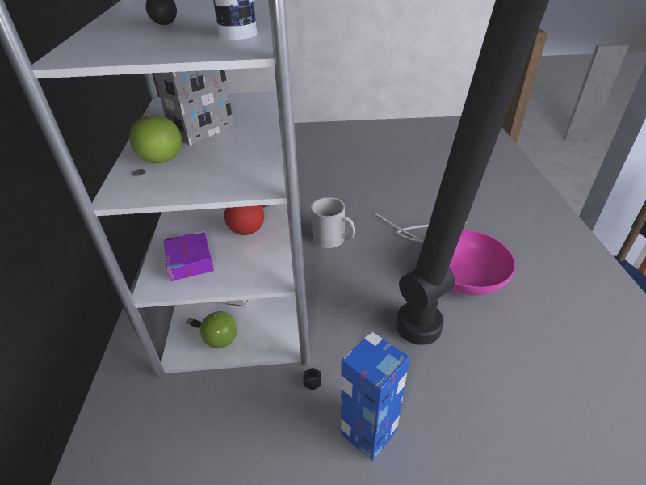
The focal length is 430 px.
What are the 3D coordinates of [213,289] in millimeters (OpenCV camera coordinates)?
(-180, 78, 709)

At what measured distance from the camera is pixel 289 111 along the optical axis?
1.648ft

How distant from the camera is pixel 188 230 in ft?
2.736

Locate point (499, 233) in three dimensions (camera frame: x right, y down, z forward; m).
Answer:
(0.453, -0.024, 1.111)

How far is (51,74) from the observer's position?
1.518 ft

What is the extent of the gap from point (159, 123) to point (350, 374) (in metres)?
0.449

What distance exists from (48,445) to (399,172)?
115.2 cm

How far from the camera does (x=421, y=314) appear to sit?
32.07 inches

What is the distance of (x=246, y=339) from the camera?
855 millimetres

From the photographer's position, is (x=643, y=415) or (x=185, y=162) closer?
(x=185, y=162)

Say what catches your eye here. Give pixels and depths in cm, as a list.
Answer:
- box (372, 394): 57.0 cm
- mug (329, 225): 103.5 cm
- nut (314, 383): 76.7 cm

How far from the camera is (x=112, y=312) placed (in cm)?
129.5

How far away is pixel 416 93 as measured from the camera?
1.610 m

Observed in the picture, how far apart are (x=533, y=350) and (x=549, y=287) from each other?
19.4 cm

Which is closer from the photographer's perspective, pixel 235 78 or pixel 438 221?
pixel 438 221

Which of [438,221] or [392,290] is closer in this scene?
[438,221]

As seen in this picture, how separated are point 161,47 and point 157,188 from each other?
189mm

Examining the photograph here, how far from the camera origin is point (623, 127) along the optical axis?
1533 millimetres
